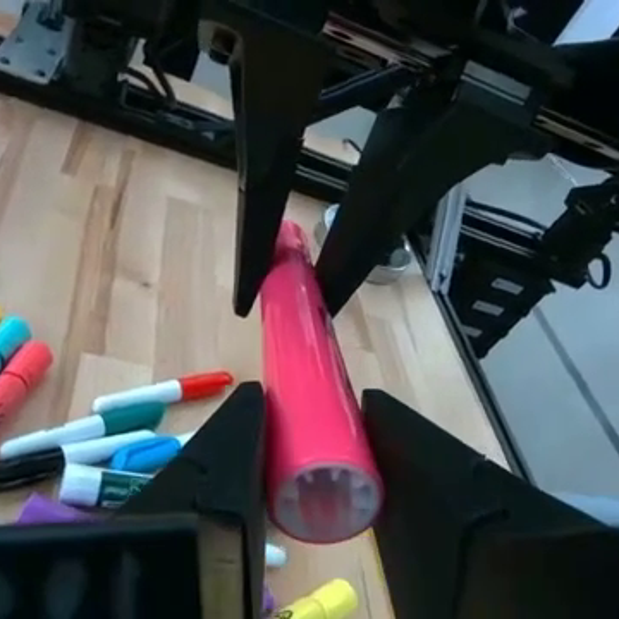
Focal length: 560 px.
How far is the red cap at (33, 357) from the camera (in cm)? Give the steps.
Actual size ≈ 2.4 cm
Opposite edges: (19, 377), (44, 342)
Size in pixels = sqrt((44 - 19)^2 + (377 - 342)^2) = 43 px
Depth = focal length * actual size / size in pixels = 560 * 2.4 / 43 = 31.3 cm
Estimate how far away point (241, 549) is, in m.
0.07
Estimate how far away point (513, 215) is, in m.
0.76
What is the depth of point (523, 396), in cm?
202.8
